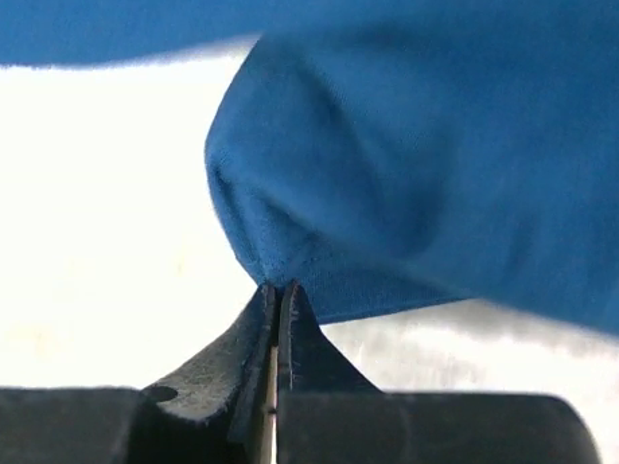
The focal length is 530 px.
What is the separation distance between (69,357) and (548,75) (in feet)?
0.61

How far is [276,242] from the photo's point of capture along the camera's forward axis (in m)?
0.16

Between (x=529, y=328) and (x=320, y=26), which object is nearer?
(x=320, y=26)

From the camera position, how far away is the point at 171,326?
0.18 metres

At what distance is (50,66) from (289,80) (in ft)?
0.22

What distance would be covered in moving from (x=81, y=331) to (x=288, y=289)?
3.74 inches

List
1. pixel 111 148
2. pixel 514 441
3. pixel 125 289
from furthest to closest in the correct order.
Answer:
pixel 125 289 > pixel 111 148 > pixel 514 441

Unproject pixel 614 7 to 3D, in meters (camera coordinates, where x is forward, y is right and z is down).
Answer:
(0.132, 0.076, -0.056)

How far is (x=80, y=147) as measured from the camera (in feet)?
0.52

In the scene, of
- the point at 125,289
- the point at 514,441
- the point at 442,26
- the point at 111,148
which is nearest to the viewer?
the point at 514,441

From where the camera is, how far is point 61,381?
20.2 cm

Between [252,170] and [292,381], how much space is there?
78mm

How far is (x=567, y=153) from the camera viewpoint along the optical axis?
0.490 feet

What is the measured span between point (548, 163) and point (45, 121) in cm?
14.7

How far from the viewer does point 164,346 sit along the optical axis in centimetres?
18.9

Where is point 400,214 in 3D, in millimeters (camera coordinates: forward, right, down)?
(157, 27, -5)

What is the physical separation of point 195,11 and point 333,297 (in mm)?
91

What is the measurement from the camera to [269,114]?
145 millimetres

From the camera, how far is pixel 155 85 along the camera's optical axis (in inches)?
5.80

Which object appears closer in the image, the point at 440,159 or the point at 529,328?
the point at 440,159

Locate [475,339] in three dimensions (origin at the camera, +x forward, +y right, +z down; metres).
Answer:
(0.176, 0.055, 0.036)

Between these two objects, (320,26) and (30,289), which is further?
(30,289)

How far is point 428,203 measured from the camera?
6.16 inches
